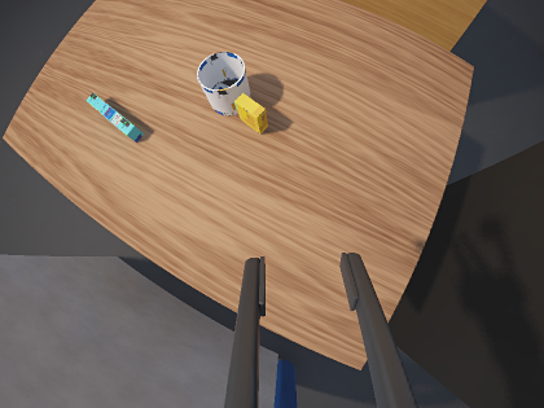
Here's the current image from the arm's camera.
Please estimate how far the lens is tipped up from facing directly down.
around 9°

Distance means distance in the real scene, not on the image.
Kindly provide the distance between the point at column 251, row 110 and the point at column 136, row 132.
around 169 mm

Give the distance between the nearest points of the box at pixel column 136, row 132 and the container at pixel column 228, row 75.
around 105 mm

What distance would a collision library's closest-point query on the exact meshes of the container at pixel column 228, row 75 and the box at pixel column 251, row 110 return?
around 5 mm

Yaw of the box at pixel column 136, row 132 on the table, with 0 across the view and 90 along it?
around 36°

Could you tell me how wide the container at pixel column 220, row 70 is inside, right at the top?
around 55 mm

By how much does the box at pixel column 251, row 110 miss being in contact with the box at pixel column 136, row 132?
around 141 mm

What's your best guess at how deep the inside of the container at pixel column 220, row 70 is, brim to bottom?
around 62 mm

